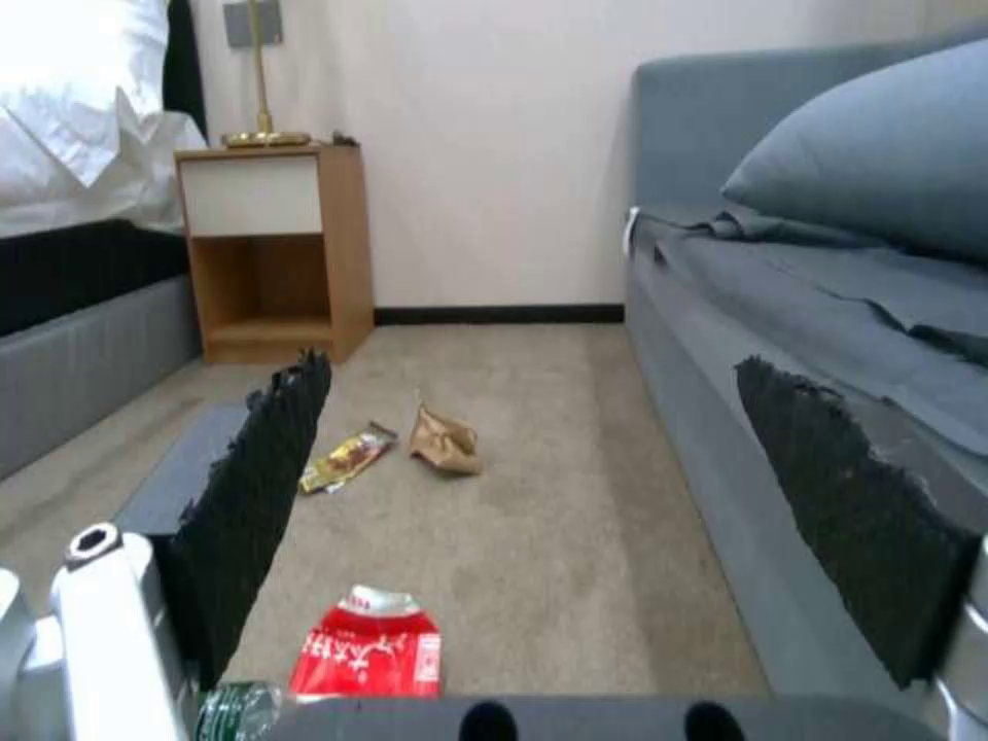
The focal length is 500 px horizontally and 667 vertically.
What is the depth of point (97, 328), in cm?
111.1
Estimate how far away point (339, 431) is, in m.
1.047
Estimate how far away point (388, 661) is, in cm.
53.0
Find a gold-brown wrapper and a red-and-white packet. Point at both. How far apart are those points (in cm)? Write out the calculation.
Gold-brown wrapper: at (440, 440), depth ≈ 89.1 cm
Red-and-white packet: at (376, 644), depth ≈ 53.8 cm
Offset in the image plane ≈ 13.3 cm
Depth offset = 89.1 - 53.8 = 35.3 cm
Straight-line distance = √(offset in the image plane² + depth offset²) = √(13.3² + 35.3²) = 37.7 cm
